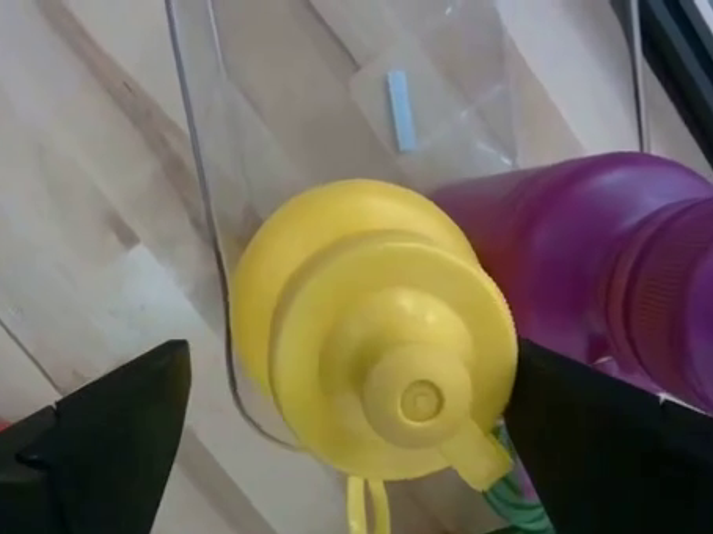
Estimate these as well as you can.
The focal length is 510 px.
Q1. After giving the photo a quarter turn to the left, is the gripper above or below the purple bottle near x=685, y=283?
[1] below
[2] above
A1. 1

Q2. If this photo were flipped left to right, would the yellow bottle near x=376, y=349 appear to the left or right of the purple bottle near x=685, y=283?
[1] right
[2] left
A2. 1

